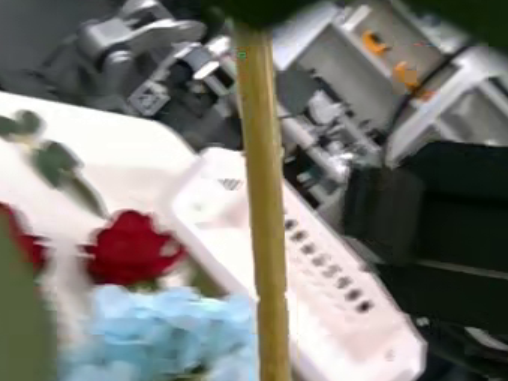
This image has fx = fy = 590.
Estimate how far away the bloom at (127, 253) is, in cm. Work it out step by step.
Actual span ≈ 6.3 cm
Edge pixels: (103, 229), (153, 279)
Span in pixels = sqrt((153 - 103)^2 + (279 - 229)^2) = 71 px
Distance = focal length * actual span / span in pixels = 590 * 6.3 / 71 = 52.4 cm
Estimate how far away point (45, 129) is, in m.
0.707
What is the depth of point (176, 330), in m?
0.401
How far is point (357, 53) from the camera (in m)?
5.384
